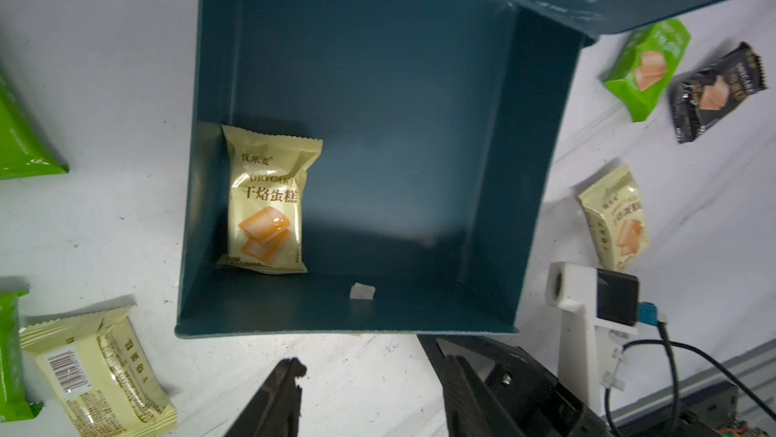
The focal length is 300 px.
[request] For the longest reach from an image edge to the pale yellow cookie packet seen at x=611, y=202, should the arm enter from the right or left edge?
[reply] Left.
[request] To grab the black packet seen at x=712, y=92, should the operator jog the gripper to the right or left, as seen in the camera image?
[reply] Right.
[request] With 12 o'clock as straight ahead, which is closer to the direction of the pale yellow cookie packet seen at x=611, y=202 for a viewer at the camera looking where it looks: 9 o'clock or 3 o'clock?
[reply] 3 o'clock.
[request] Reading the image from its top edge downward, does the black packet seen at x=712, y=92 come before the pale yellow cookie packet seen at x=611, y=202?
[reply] Yes.
